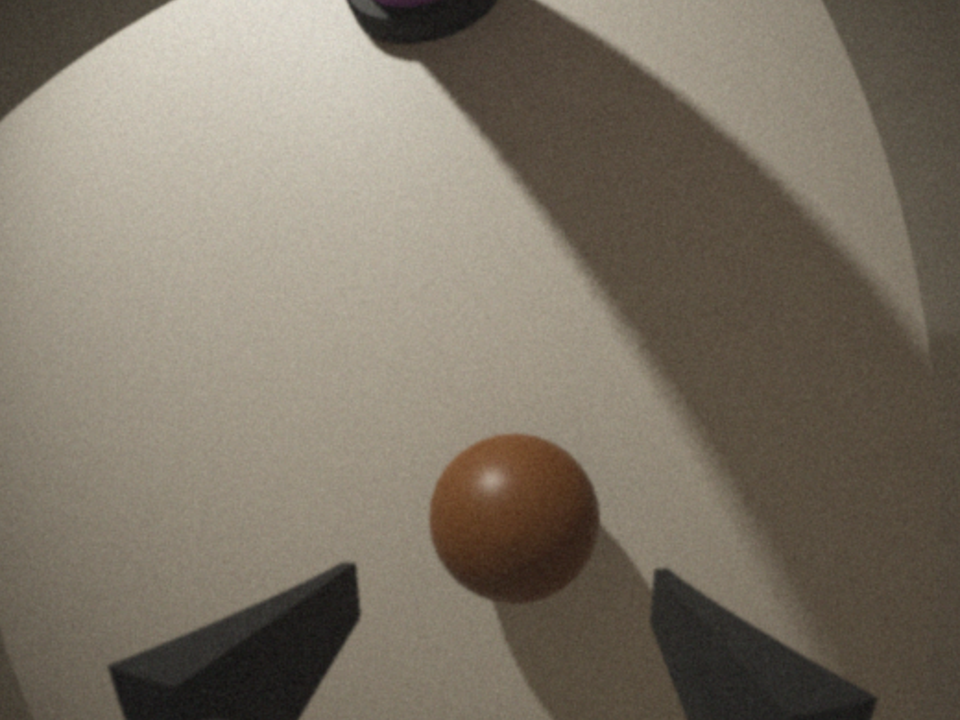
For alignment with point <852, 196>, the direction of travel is right.
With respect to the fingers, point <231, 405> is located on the left.
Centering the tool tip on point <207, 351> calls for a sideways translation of 16.6 centimetres left.
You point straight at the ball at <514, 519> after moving 0.1 centimetres right and 1.0 centimetres up.
